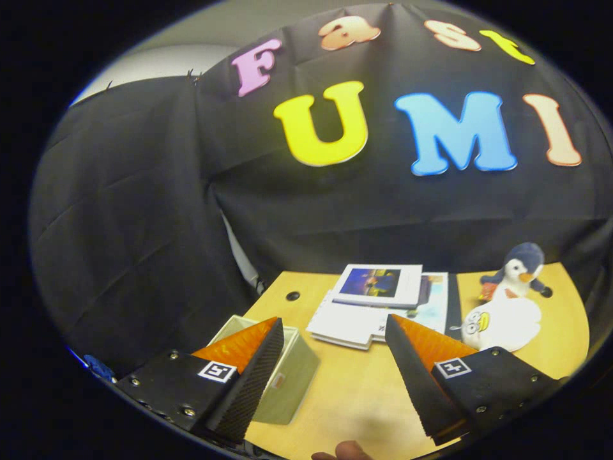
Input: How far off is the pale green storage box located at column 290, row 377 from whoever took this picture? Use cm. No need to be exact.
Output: 30
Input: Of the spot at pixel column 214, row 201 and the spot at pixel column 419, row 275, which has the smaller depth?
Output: spot at pixel column 419, row 275
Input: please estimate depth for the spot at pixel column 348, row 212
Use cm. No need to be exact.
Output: 74
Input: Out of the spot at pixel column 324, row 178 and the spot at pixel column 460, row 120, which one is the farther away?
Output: spot at pixel column 324, row 178
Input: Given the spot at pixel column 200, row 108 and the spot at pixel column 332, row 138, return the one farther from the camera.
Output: spot at pixel column 200, row 108
